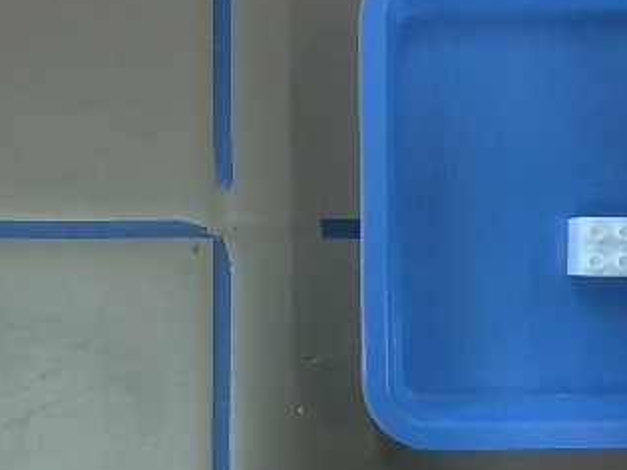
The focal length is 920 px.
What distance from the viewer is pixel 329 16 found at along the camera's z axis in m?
0.525

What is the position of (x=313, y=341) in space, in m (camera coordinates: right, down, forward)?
(0.000, 0.060, 0.520)

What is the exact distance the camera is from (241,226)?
1.704ft

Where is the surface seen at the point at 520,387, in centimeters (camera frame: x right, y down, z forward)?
(11.7, 8.6, 52.6)

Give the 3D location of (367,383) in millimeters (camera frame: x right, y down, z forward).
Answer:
(28, 79, 489)

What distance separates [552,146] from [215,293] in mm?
206

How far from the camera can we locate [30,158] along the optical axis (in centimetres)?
51.3

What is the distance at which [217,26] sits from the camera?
0.521m

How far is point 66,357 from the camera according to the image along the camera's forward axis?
51.2 centimetres

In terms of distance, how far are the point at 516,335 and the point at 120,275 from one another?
8.89 inches

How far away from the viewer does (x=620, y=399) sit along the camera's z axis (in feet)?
1.720

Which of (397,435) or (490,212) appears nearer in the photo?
(397,435)

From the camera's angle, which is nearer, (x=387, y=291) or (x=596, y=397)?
(x=387, y=291)

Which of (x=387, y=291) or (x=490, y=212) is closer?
(x=387, y=291)

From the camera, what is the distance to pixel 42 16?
0.516m

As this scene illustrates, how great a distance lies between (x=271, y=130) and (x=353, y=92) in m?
0.050

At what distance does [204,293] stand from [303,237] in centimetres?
6.4

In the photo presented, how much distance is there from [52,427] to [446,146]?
273 mm

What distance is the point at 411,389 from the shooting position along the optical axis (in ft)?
1.711

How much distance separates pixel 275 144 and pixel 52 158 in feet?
0.412

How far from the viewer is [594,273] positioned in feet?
1.676
